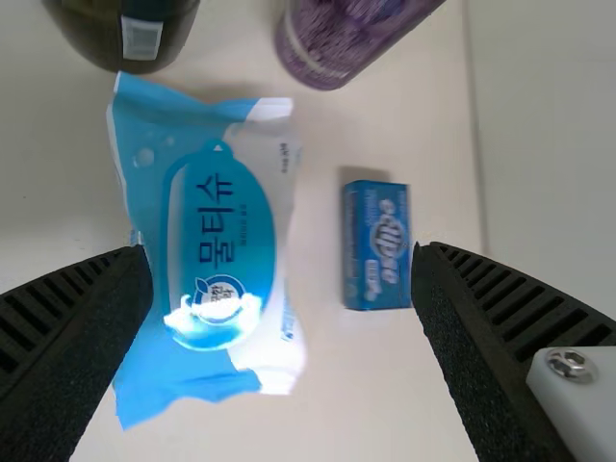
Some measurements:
How long is the small blue box at pixel 377,231 physically? Answer: 7.6 cm.
Estimate the true distance between the small blue box at pixel 377,231 and the bottle at pixel 131,36. Answer: 15.8 cm.
From where the camera stands, is the small blue box at pixel 377,231 or the bottle at pixel 131,36 closer? Answer: The bottle.
Could a parallel gripper set to 2 cm close around the small blue box at pixel 377,231? Answer: Nope.
